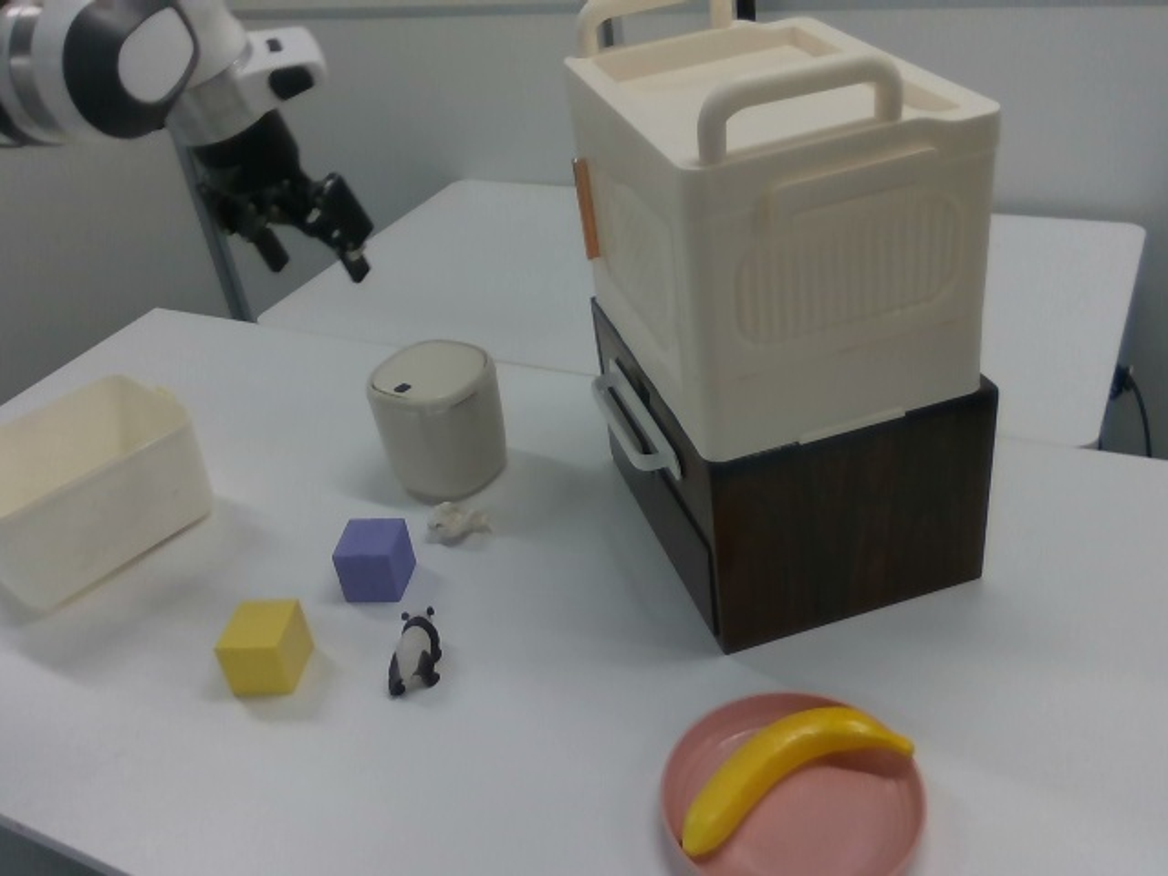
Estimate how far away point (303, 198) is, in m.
0.897
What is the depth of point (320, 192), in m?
0.878
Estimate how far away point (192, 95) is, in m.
0.802
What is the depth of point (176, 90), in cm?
75.0
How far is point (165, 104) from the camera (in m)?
0.743
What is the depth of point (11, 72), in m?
0.704
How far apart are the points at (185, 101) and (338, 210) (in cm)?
14.1
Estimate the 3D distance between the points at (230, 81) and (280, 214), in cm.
12.6
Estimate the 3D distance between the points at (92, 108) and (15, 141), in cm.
9.4
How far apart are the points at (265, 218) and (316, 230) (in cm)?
5.5
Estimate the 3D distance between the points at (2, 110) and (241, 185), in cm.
18.4
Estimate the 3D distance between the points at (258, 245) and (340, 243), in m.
0.100
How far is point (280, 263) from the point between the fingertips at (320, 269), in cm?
4.3
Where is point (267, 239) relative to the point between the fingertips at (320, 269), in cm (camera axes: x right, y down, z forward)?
-4.6, -2.5, -0.4
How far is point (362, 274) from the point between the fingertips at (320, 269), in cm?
5.6
